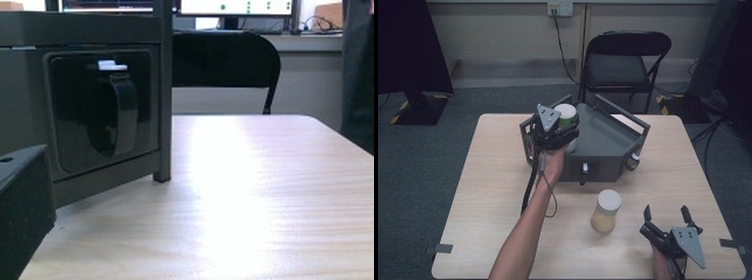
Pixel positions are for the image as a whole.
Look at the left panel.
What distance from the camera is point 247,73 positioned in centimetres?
108.8

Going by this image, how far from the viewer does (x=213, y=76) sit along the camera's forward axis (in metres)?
1.09

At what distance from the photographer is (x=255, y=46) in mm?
1044

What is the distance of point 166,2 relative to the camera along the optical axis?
19.5 cm

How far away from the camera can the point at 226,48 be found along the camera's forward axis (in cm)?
105.1

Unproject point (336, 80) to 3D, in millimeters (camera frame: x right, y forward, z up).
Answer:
(704, 1627, 282)

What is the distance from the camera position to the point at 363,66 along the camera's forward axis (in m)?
1.29

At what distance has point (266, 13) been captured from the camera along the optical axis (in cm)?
180.7

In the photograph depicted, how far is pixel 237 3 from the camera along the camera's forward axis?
1.80m

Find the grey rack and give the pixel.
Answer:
[5, 88]
